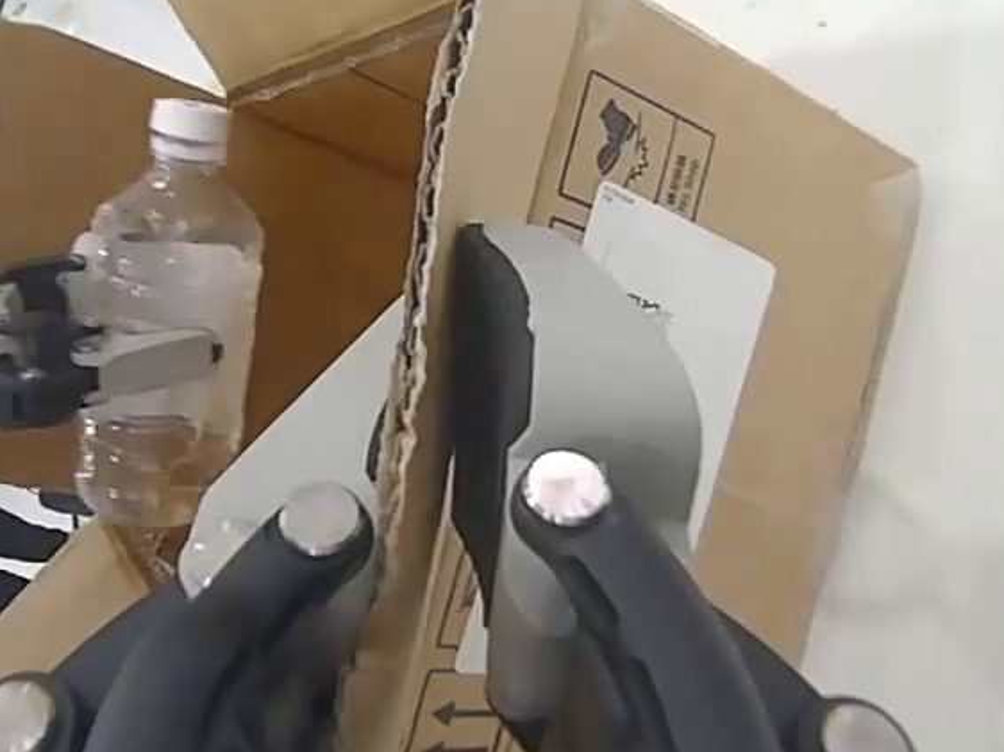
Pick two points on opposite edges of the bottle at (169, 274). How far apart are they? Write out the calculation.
Physical size ≈ 17.9 cm
Edges: (168, 528), (171, 101)
Apparent size = √((171 − 168)² + (528 − 101)²) = 427 px
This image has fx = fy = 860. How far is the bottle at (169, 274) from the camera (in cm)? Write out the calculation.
Depth = focal length × physical size / apparent size = 860 × 17.9 / 427 = 36.1 cm
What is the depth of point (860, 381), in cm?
28.0
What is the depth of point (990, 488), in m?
0.258
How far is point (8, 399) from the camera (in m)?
0.310
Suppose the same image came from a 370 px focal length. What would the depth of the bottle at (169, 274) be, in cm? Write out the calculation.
Depth = focal length × physical size / apparent size = 370 × 17.9 / 427 = 15.5 cm
